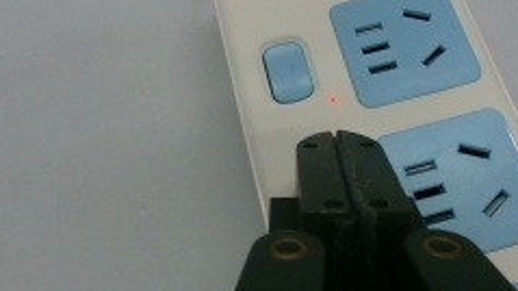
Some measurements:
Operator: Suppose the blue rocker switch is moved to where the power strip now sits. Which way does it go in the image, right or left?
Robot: right
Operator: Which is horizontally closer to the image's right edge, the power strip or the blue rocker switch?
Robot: the power strip
